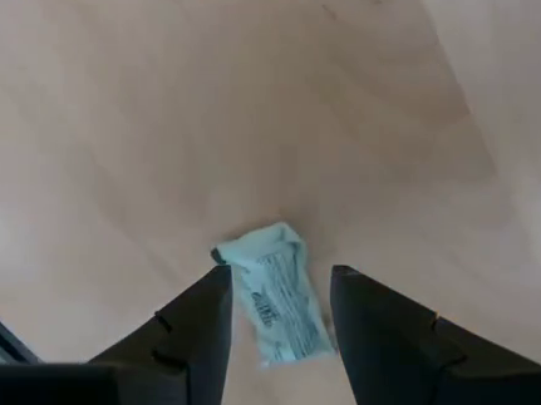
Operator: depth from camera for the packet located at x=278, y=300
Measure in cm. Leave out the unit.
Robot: 13.7
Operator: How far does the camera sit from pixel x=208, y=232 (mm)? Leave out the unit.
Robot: 129
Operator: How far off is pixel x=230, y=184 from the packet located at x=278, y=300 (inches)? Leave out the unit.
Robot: 1.7
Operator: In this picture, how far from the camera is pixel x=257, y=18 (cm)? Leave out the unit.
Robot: 9.9
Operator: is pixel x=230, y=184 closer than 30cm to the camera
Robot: Yes
